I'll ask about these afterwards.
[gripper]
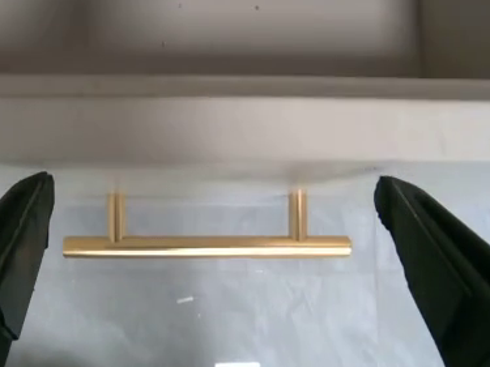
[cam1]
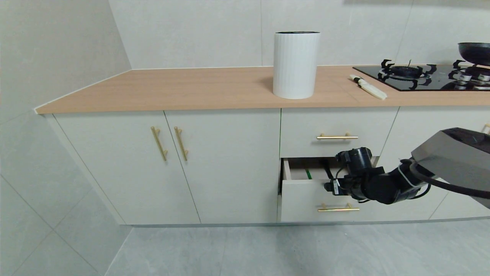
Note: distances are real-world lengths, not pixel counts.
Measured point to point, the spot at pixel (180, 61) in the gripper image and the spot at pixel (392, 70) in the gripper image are 13.9 cm apart.
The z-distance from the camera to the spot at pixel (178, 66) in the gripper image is 27.6 cm.
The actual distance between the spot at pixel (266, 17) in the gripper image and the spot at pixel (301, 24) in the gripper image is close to 2.3 cm.
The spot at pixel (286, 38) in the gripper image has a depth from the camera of 28.7 cm.
